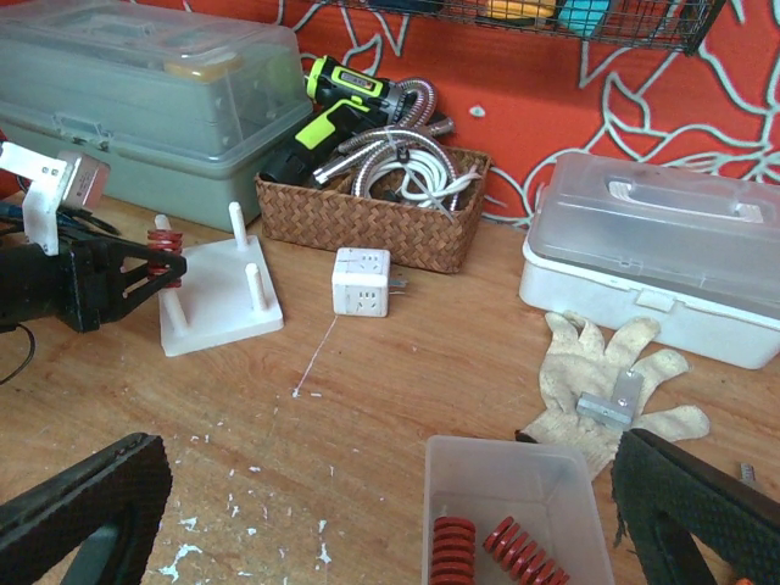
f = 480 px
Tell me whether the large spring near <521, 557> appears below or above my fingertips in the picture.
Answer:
below
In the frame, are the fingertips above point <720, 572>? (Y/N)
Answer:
Y
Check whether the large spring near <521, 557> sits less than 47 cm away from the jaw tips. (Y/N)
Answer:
Y
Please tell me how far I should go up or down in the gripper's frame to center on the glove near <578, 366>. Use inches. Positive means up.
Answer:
-8.0
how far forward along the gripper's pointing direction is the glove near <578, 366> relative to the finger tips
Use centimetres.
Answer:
31.4
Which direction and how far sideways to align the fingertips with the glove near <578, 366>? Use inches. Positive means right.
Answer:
7.2
